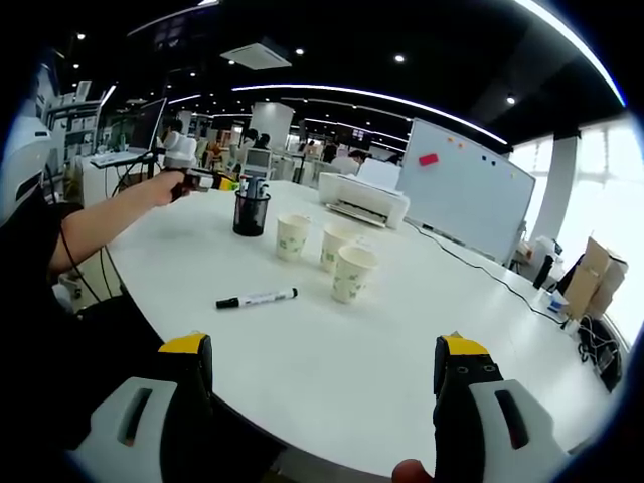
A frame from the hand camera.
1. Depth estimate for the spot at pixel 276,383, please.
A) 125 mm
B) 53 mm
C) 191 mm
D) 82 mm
C
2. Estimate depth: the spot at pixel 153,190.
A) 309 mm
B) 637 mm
A
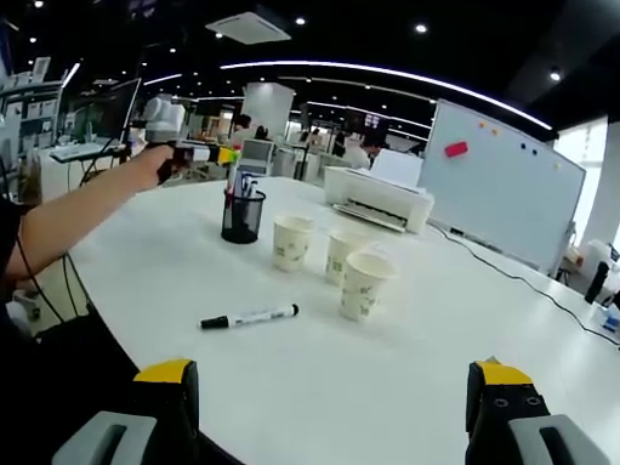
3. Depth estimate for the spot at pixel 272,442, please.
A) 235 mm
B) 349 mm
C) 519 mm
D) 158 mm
D
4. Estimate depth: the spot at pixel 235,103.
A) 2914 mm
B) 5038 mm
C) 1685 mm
B
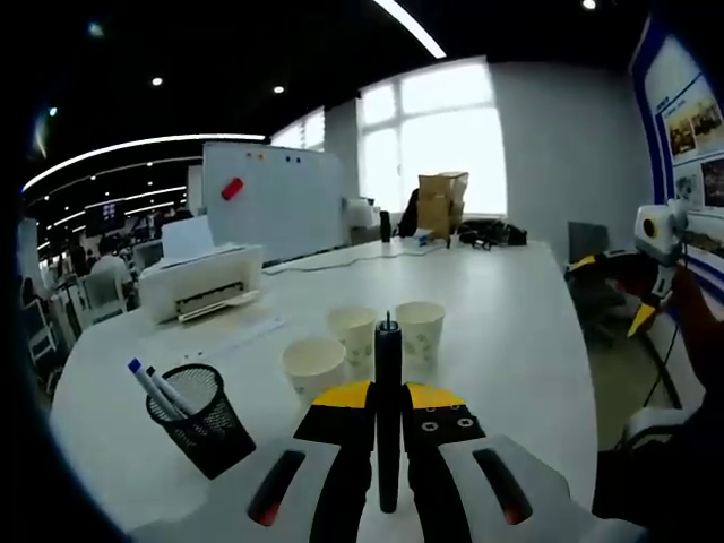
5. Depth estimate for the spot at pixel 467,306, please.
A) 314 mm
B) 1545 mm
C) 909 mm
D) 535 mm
D
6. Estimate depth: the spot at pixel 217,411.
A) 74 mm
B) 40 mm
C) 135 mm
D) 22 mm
C
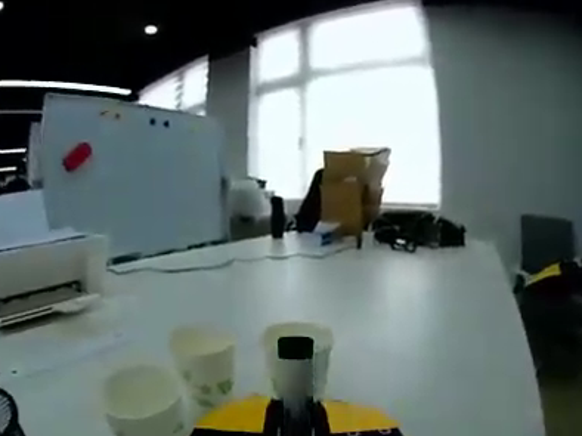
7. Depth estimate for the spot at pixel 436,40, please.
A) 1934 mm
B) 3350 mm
A
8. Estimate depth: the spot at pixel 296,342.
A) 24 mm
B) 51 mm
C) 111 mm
C
